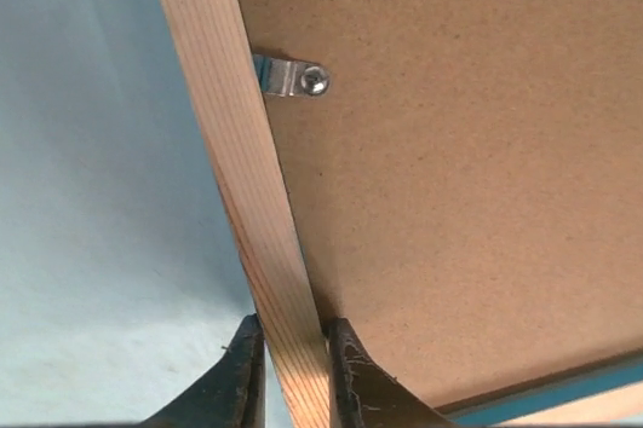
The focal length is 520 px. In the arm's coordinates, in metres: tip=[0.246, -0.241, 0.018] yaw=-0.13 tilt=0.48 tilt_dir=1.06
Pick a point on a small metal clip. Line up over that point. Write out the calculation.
Small metal clip: at (290, 77)
Spot straight below the gripper: (300, 310)
Error right in the image ≈ -0.002 m
Error up in the image ≈ 0.067 m
Image right, in the arm's axes = (cos(yaw), sin(yaw)) = (cos(-0.13), sin(-0.13)) = (0.992, -0.130)
Image up, in the arm's axes = (-sin(yaw), cos(yaw)) = (0.130, 0.992)
Move = error right * image right + error up * image up = -0.002 * (0.992, -0.130) + 0.067 * (0.130, 0.992) = (0.007, 0.067) m
New position = tip + move = (0.246, -0.241) + (0.007, 0.067) = (0.253, -0.174) m
Length of the move = sqrt(0.007^2 + 0.067^2) = 0.067 m
Lined up to begin with (within 0.02 m)? 0.067 >= 0.02, so no
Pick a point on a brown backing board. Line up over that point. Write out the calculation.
Brown backing board: at (553, 150)
Spot straight below the gripper: (300, 310)
Error right in the image ≈ 0.073 m
Error up in the image ≈ 0.047 m
Image right, in the arm's axes = (cos(yaw), sin(yaw)) = (cos(-0.13), sin(-0.13)) = (0.992, -0.130)
Image up, in the arm's axes = (-sin(yaw), cos(yaw)) = (0.130, 0.992)
Move = error right * image right + error up * image up = 0.073 * (0.992, -0.130) + 0.047 * (0.130, 0.992) = (0.079, 0.037) m
New position = tip + move = (0.246, -0.241) + (0.079, 0.037) = (0.325, -0.204) m
Length of the move = sqrt(0.079^2 + 0.037^2) = 0.087 m
Lined up to begin with (within 0.02 m)? 0.087 >= 0.02, so no
